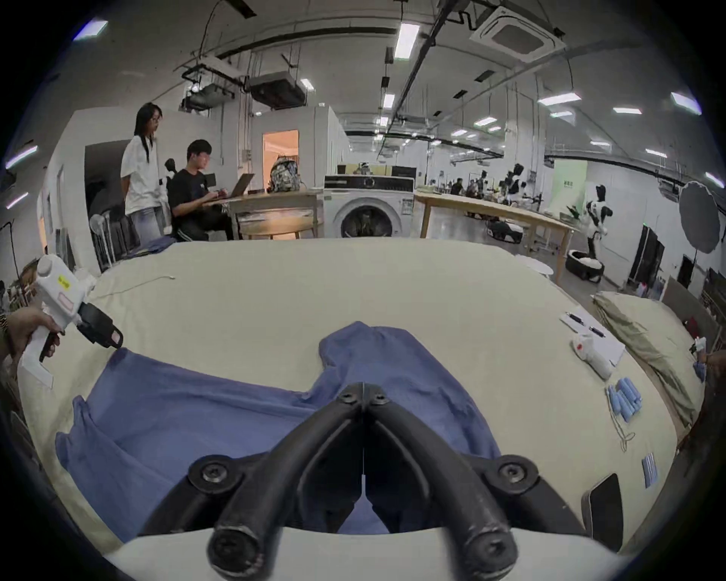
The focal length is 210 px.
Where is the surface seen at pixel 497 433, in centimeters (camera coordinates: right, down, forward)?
(17.3, 18.4, 20.0)

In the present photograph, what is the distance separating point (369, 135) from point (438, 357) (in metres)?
8.520

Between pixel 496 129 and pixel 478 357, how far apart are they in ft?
29.448

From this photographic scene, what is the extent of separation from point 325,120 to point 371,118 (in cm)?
258.3

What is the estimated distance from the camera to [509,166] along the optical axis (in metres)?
4.590

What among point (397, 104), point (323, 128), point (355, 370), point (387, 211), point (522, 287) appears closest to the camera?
point (355, 370)

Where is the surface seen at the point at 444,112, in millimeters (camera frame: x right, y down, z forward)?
(3070, -6685, 5893)

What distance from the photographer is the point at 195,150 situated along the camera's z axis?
3.710ft

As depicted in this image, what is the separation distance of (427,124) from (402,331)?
29.586 ft

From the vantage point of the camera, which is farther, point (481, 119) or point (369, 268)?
point (481, 119)

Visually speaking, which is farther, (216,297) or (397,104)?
(397,104)

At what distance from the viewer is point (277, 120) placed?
4.598m

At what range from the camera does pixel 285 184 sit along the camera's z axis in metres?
1.422

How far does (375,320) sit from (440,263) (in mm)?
393

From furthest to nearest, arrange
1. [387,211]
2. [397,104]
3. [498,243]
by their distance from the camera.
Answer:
[397,104], [498,243], [387,211]

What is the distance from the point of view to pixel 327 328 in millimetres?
384

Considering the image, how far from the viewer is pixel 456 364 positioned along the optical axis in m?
0.310

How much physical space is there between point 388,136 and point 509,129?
13.778 feet

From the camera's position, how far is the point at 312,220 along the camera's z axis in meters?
1.771

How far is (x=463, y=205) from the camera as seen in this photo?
131.1cm

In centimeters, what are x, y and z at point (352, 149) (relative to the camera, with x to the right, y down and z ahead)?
(-39.9, -524.8, 693.6)

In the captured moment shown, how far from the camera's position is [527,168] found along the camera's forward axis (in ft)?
13.892

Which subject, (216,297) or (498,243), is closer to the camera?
(216,297)
